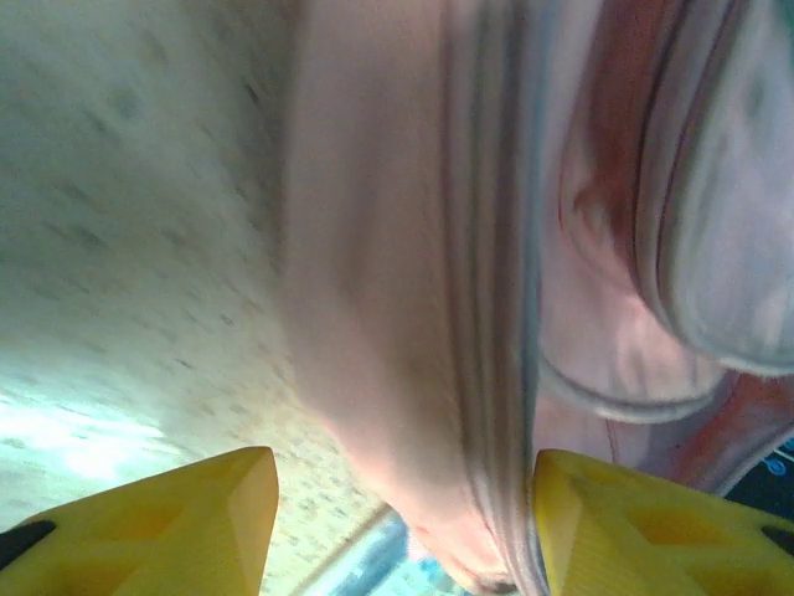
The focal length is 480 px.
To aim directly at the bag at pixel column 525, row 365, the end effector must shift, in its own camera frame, up.
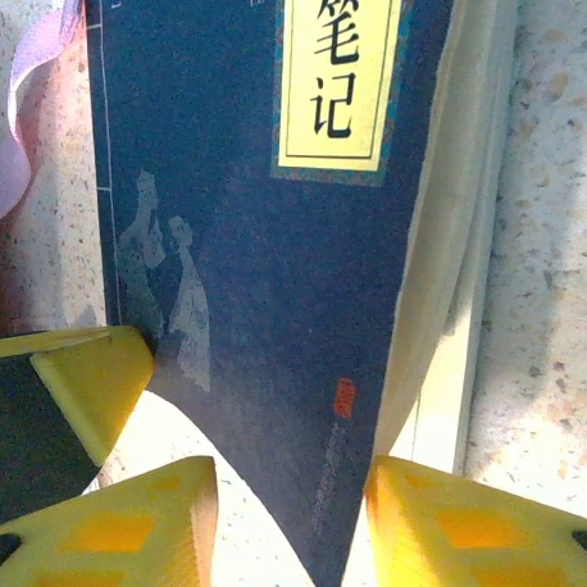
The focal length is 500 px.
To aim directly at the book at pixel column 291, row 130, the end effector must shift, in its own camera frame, up.
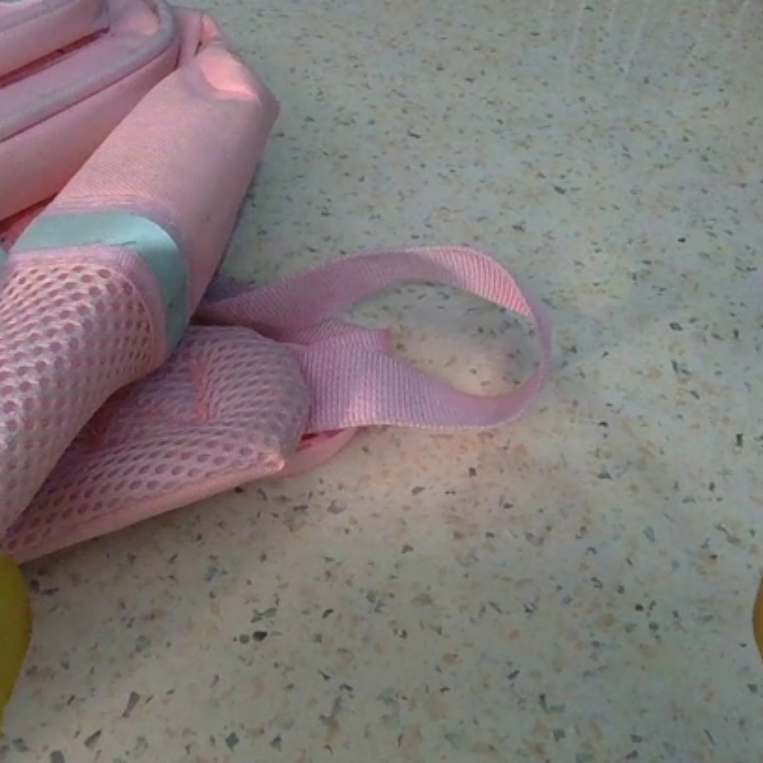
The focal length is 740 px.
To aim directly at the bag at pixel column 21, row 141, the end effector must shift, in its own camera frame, up.
